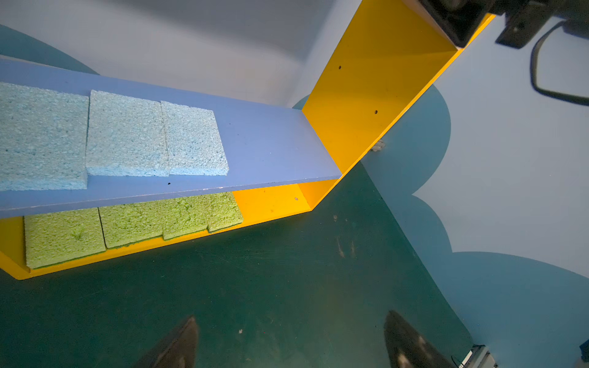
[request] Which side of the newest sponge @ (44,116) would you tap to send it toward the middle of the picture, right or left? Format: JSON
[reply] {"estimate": "left"}
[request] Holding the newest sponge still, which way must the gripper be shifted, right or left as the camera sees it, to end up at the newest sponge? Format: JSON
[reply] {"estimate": "left"}
